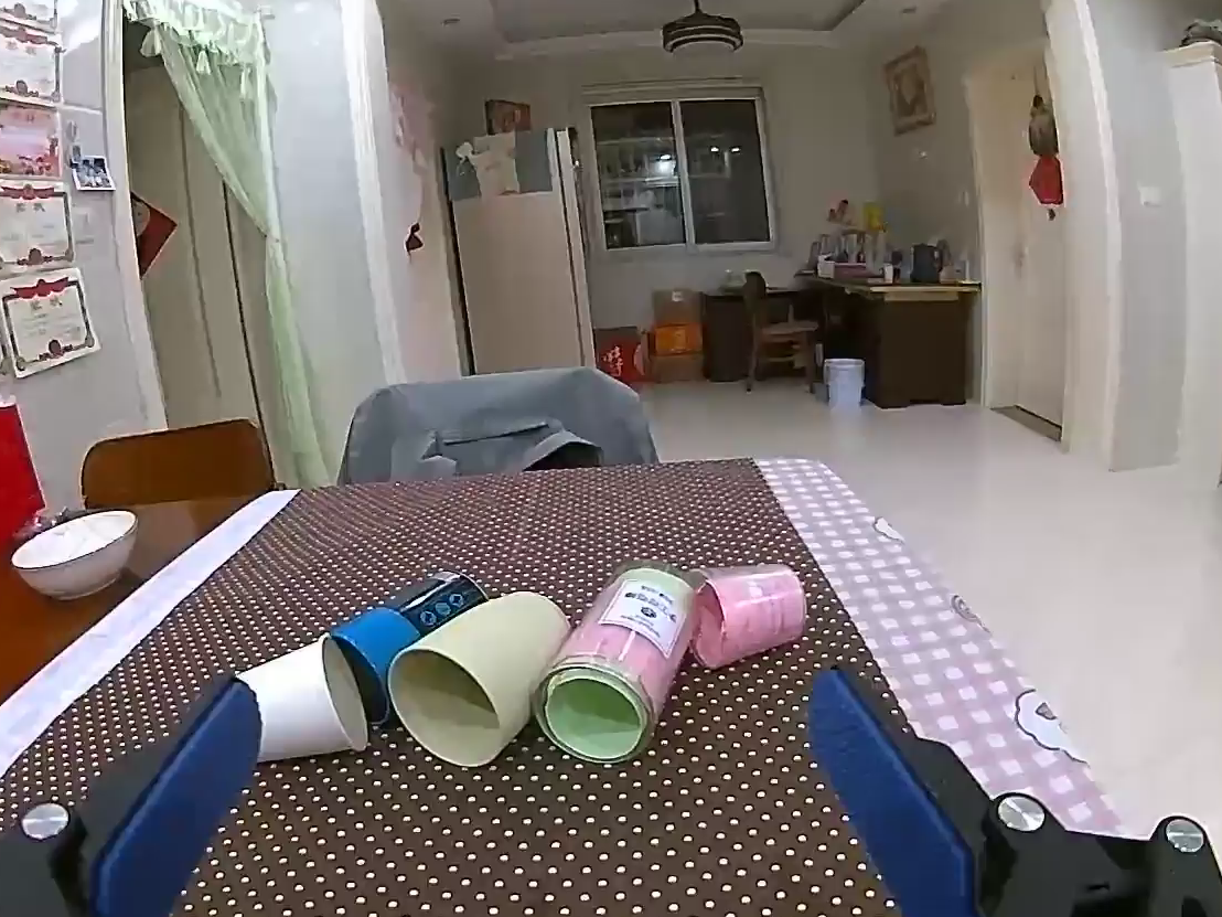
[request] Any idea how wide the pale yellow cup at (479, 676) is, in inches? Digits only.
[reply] 3
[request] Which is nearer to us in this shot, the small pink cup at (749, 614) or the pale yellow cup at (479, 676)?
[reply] pale yellow cup
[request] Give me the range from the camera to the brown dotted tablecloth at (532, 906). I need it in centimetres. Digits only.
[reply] 27
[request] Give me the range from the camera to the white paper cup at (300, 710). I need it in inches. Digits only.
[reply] 14
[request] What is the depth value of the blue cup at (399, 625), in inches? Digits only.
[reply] 16
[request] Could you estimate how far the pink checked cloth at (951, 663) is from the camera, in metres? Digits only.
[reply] 0.38
